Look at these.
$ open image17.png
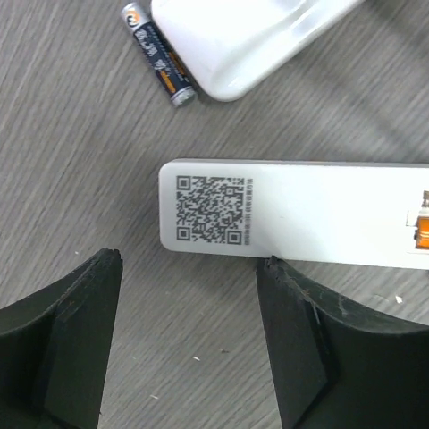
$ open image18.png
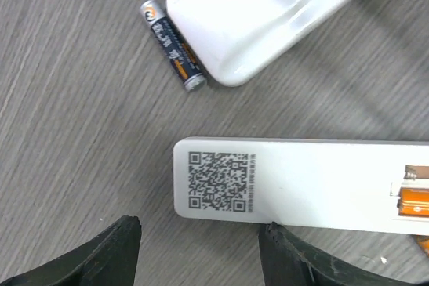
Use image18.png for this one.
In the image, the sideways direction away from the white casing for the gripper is left.
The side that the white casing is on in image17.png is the right.
